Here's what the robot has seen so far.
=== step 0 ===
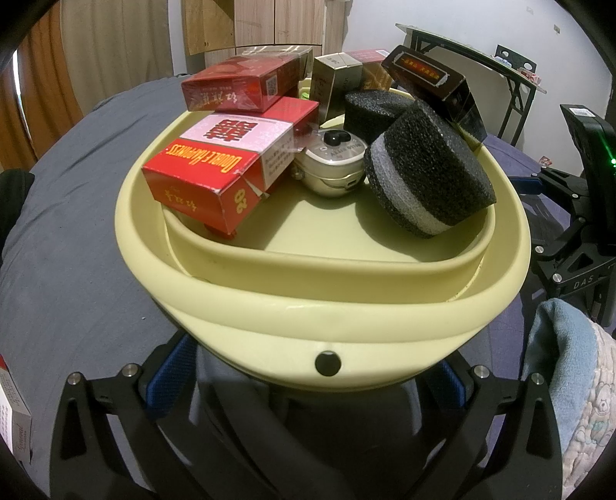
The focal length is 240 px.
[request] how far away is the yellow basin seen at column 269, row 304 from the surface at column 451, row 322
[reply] 5.1 centimetres
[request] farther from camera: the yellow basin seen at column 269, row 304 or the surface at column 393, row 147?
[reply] the surface at column 393, row 147
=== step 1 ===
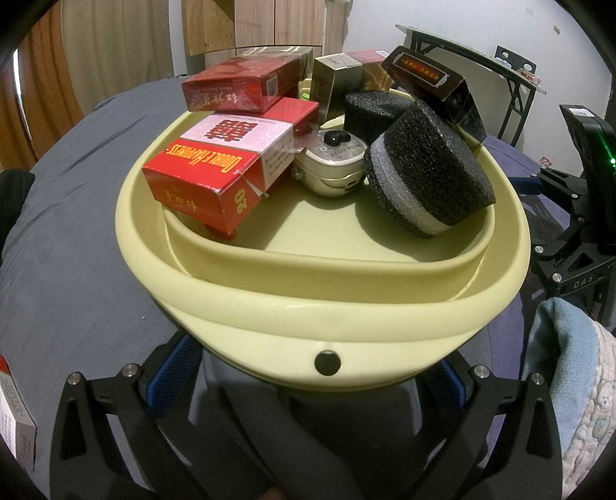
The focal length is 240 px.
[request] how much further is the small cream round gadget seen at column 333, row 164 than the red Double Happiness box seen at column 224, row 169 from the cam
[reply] 3.2 centimetres
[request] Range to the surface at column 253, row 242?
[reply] 11.5 centimetres
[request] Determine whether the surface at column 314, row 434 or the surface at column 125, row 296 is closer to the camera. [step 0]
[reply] the surface at column 314, row 434
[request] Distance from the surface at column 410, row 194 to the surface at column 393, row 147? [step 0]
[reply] 2.2 centimetres
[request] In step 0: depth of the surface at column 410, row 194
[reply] 9.0 centimetres
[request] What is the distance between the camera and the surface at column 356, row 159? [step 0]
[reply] 10.6 centimetres
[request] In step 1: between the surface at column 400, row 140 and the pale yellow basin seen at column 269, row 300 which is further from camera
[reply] the surface at column 400, row 140
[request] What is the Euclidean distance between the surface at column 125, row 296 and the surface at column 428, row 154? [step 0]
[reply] 15.5 centimetres
